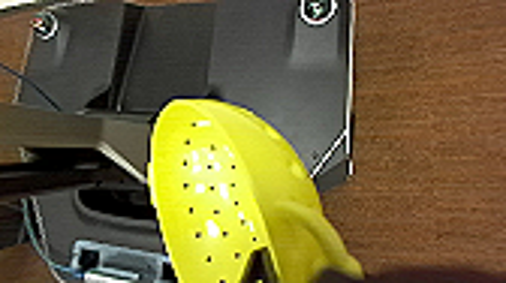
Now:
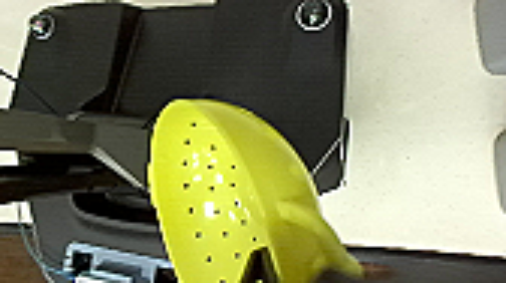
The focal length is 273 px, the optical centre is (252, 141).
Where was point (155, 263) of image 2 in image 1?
[161, 260]
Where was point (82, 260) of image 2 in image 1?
[89, 257]
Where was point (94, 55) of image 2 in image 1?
[98, 53]
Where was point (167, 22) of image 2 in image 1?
[169, 19]
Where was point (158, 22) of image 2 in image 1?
[160, 19]
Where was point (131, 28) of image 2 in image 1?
[133, 26]
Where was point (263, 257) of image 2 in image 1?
on the gripper
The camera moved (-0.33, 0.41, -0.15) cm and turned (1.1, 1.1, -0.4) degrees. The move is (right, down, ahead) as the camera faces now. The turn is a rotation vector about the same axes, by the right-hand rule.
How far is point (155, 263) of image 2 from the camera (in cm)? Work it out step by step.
Same point in image 1: (161, 260)
Lens distortion: small
Corrected for the turn = (161, 260) rotated by (-1.1, -1.1, 0.4) degrees = (153, 266)
Shift in y = 266 - 263 = 3 px, too small to triangulate
Depth by eye ≈ 41.6 cm
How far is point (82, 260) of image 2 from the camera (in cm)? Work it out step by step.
Same point in image 1: (89, 257)
Lens distortion: small
Corrected for the turn = (89, 257) rotated by (-1.1, -1.1, 0.4) degrees = (80, 263)
Shift in y = 263 - 260 = 3 px, too small to triangulate
Depth by eye ≈ 45.3 cm
